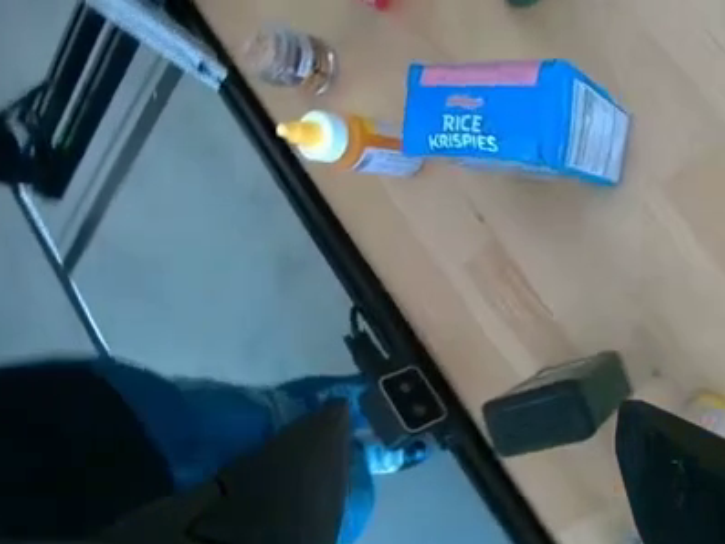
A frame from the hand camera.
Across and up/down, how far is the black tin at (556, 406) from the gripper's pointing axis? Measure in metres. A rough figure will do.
Move 0.05 m to the right and 0.09 m down.
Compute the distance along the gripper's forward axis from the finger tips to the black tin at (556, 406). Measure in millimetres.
166 mm.
